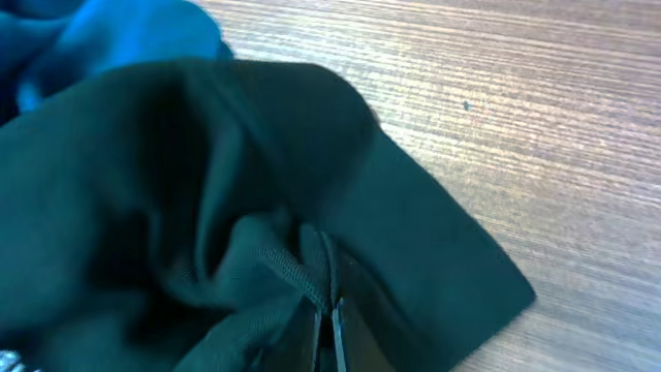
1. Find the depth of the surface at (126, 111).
As far as I can tell, the surface at (126, 111) is 9.2 cm from the camera.
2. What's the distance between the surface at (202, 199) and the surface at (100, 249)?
The distance from the surface at (202, 199) to the surface at (100, 249) is 3.0 cm.
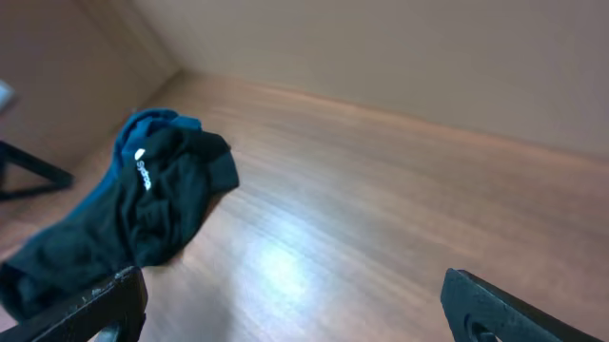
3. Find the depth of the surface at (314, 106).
As far as I can tell, the surface at (314, 106) is 59.8 cm from the camera.
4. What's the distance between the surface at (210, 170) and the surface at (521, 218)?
The distance from the surface at (210, 170) to the surface at (521, 218) is 45.7 cm.
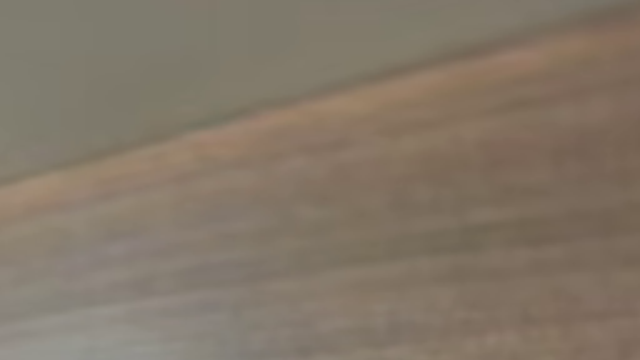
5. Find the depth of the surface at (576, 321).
As far as I can tell, the surface at (576, 321) is 31.1 cm from the camera.
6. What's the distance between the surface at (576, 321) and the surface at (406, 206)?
The distance from the surface at (576, 321) to the surface at (406, 206) is 8.8 cm.
